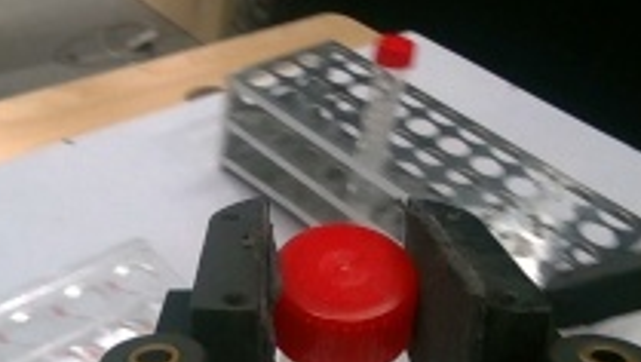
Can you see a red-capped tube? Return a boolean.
True
